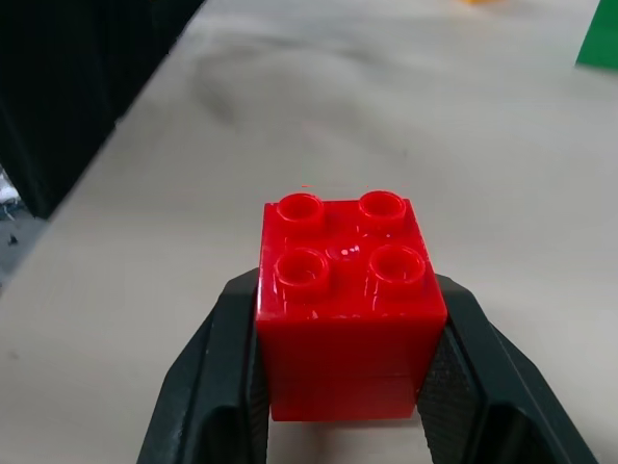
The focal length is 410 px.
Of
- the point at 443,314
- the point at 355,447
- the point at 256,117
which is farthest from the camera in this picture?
the point at 256,117

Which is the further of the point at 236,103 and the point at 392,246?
the point at 236,103

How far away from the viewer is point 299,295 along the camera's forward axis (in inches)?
2.66

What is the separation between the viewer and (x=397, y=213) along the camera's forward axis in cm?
8.0

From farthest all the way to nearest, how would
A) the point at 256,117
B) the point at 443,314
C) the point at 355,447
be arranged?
1. the point at 256,117
2. the point at 355,447
3. the point at 443,314

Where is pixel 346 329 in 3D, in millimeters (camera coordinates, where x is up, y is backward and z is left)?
(-16, -67, -6)

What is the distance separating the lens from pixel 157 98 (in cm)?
21.5

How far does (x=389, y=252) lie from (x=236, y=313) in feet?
0.094

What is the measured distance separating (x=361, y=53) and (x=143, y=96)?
0.125 meters

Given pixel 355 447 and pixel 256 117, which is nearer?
pixel 355 447

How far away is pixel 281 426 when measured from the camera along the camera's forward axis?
0.303 ft

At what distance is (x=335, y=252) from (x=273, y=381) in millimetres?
26

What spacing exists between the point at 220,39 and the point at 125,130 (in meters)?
0.109

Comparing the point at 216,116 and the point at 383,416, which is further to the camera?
the point at 216,116

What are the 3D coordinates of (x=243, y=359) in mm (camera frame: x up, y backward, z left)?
(-19, -62, 10)

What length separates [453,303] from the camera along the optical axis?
0.073 meters

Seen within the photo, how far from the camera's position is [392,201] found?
0.275 ft

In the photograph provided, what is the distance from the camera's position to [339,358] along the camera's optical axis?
7.1 centimetres

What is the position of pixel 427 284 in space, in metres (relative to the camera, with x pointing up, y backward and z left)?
(-0.009, -0.072, -0.020)

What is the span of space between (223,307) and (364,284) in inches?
1.00

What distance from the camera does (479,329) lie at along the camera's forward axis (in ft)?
0.221

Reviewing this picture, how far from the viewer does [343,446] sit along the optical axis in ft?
0.290

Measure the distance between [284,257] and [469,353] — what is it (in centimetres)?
3.3
